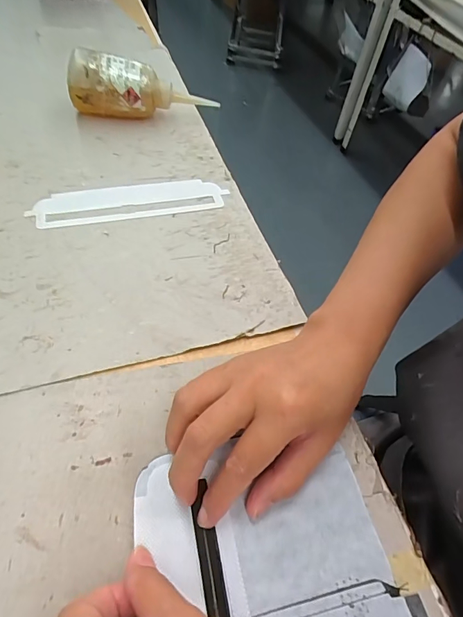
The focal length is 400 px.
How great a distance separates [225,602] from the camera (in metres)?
0.206

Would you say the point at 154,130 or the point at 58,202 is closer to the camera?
the point at 58,202

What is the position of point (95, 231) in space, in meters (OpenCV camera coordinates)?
(-0.123, -0.070, 0.364)

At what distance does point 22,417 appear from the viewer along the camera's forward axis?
25.5cm

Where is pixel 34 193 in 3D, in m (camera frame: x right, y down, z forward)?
(-0.192, -0.112, 0.388)

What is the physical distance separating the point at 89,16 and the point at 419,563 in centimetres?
86.4

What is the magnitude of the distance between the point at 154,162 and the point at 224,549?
0.372 meters

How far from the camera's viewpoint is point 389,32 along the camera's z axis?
4.492 feet

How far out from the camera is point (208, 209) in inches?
15.56

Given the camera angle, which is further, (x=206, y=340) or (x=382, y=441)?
(x=382, y=441)

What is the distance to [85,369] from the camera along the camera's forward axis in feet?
0.906

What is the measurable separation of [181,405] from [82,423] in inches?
3.12

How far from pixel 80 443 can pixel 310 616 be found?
159mm

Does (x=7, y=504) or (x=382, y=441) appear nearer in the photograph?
(x=7, y=504)

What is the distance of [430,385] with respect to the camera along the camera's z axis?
0.277m

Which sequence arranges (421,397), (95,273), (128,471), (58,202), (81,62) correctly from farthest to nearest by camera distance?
1. (81,62)
2. (58,202)
3. (95,273)
4. (421,397)
5. (128,471)

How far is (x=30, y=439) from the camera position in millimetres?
248

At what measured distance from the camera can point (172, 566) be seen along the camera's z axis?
213 mm

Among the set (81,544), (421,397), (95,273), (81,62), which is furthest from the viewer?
(81,62)

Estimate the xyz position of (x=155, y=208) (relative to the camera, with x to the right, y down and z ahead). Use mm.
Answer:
(-74, -98, 390)

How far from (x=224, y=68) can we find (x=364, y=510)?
2446mm

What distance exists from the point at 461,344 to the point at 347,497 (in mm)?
123

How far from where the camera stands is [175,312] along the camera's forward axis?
1.032 ft
